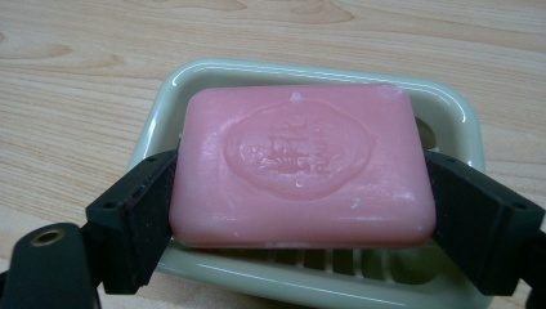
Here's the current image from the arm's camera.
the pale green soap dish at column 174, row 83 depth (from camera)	11.5 cm
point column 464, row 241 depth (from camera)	6.8 cm
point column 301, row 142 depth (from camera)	8.1 cm
